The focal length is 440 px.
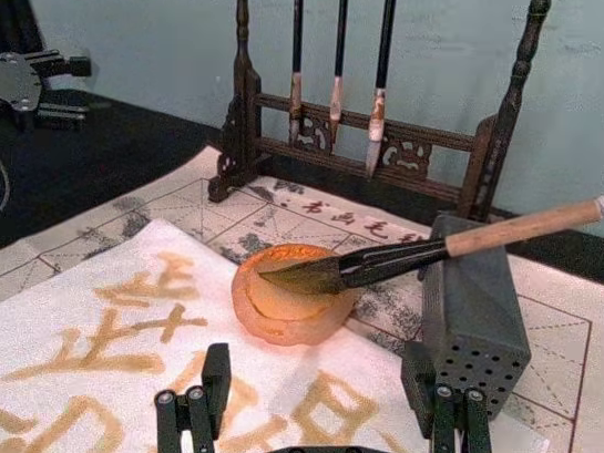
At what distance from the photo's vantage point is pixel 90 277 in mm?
355

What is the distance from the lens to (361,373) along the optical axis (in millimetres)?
279

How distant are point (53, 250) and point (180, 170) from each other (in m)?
0.187

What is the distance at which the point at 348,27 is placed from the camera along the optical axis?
1.606 ft

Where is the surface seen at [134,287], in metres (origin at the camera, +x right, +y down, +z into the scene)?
(-0.133, 0.049, 0.346)

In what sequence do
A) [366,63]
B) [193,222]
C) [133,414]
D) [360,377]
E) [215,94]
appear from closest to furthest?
[133,414]
[360,377]
[193,222]
[366,63]
[215,94]

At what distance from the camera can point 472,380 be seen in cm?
23.3

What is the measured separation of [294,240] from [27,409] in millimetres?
238

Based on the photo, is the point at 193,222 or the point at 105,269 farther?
the point at 193,222

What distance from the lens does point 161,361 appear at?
0.287 metres

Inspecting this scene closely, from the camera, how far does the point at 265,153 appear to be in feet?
1.614

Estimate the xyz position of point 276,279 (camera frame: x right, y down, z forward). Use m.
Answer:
(-0.019, 0.040, 0.327)

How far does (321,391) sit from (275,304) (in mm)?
71

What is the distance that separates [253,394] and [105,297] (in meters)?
0.149

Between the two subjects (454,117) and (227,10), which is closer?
(454,117)

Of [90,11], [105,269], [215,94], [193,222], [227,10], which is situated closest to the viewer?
[105,269]

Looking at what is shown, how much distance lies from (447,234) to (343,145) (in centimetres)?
28.0

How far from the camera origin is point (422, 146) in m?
0.373

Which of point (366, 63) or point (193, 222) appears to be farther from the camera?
point (366, 63)

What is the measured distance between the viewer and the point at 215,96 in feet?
2.147

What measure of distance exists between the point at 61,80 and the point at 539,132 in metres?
0.877

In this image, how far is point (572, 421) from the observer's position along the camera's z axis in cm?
25.5

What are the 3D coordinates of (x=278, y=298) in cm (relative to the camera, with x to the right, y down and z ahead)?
(-1.7, 5.2, 31.6)
